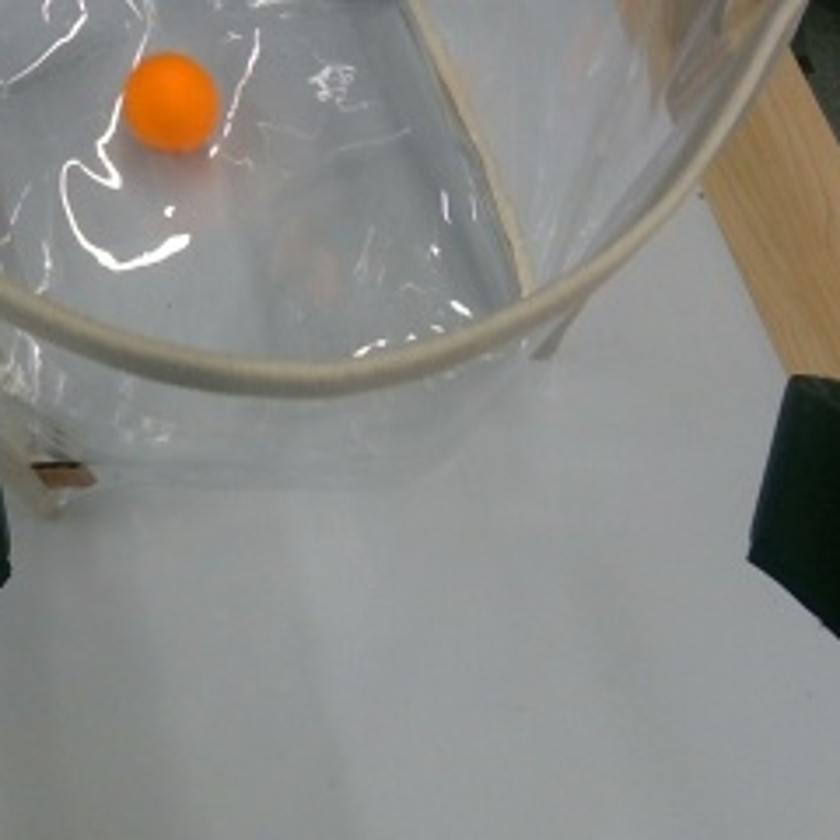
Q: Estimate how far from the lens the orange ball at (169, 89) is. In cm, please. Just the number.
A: 33.0
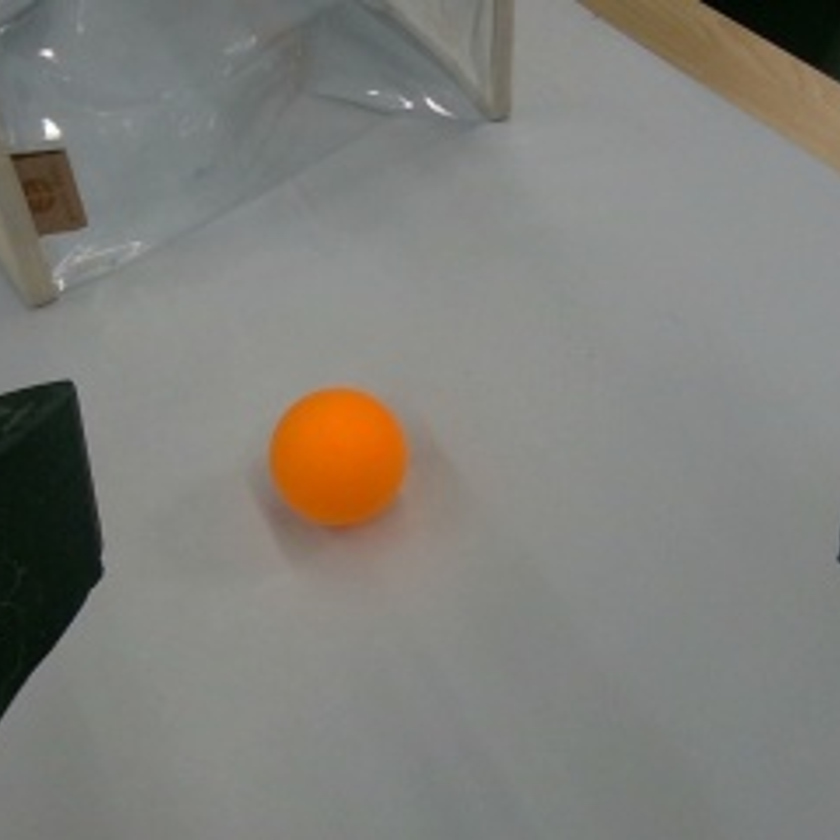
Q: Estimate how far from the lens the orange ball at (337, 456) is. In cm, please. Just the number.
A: 21.0
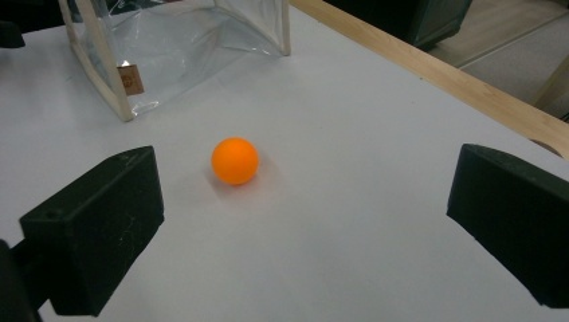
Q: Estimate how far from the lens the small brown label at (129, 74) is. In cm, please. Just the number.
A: 28.4
